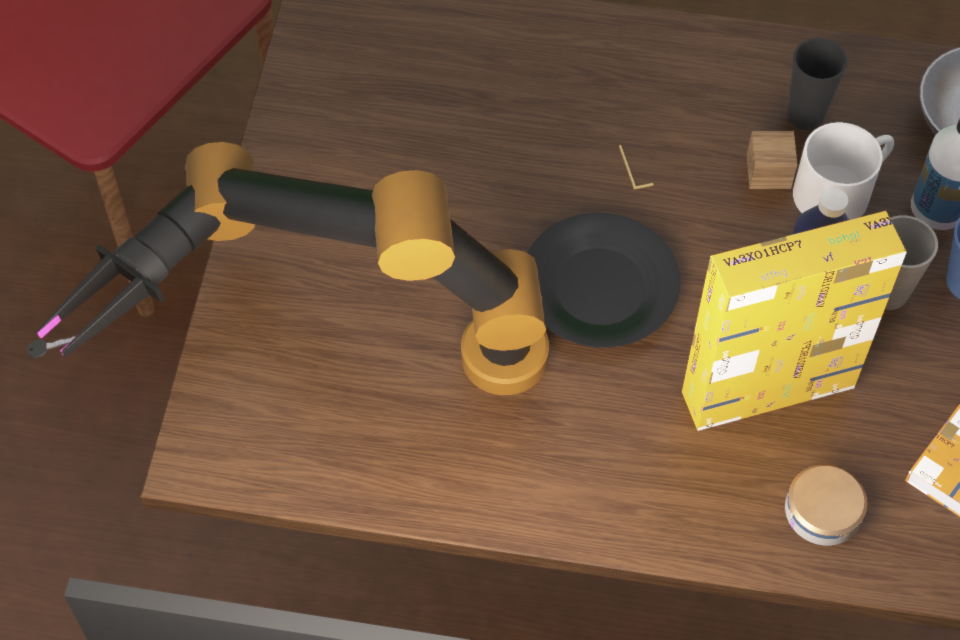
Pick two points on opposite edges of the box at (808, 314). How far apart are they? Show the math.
Real span ≈ 21.5 cm
Edges: (692, 346), (890, 292)
Apparent span = √((890 - 692)² + (346 - 292)²) = 205 px
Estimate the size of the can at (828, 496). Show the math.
Real span ≈ 8.8 cm
Edges: (813, 542), (838, 467)
Apparent span = √((838 - 813)² + (542 - 467)²) = 79 px
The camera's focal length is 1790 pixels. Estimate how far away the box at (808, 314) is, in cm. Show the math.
Distance = focal length · real span / apparent span = 1790 · 21.5 / 205 = 187.7 cm
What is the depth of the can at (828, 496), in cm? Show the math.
Distance = focal length · real span / apparent span = 1790 · 8.8 / 79 = 199.4 cm
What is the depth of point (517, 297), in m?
1.910
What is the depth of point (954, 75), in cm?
225.1
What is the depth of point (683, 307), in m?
2.099
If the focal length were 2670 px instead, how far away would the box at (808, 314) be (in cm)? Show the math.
Distance = focal length · real span / apparent span = 2670 · 21.5 / 205 = 280.0 cm
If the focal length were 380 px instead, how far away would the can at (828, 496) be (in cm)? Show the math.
Distance = focal length · real span / apparent span = 380 · 8.8 / 79 = 42.3 cm
